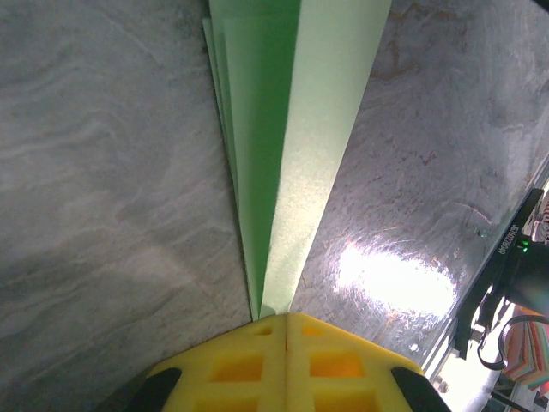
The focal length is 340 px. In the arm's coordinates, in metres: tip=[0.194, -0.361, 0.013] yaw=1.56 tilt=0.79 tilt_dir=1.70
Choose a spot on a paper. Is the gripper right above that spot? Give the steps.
Paper: pixel (292, 60)
Spot straight below the gripper: (278, 330)
Offset right in the picture ~ -0.007 m, after correcting for the viewing angle (in raw pixels, the point is right of the landing spot)
Offset up in the picture ~ 0.068 m
Picture right, in the arm's axes = (cos(yaw), sin(yaw)) = (cos(1.56), sin(1.56)) = (0.011, 1.000)
Picture up, in the arm's axes = (-sin(yaw), cos(yaw)) = (-1.000, 0.011)
Move = offset right * picture right + offset up * picture up = -0.007 * (0.011, 1.000) + 0.068 * (-1.000, 0.011) = (-0.068, -0.006) m
Goal = tip + move = (0.194, -0.361) + (-0.068, -0.006) = (0.126, -0.367) m
Length of the move = sqrt((-0.068)**2 + (-0.006)**2) = 0.068 m
Lined up (within 0.02 m)? 0.068 >= 0.02, so no
